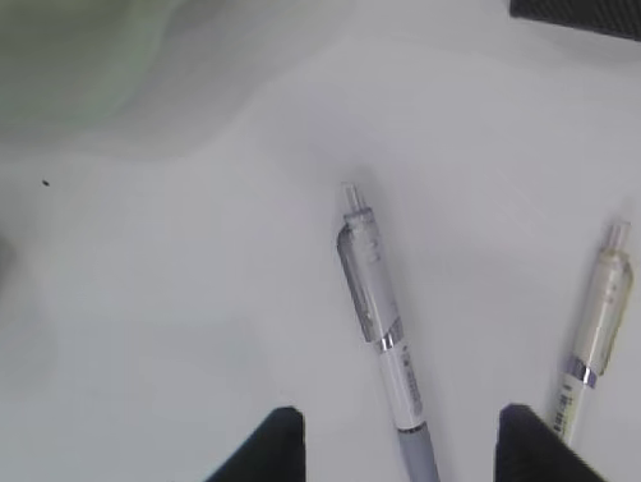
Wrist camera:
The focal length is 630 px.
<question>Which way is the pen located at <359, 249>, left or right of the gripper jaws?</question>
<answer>left</answer>
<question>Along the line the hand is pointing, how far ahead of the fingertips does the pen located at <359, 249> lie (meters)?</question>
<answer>0.112 m</answer>
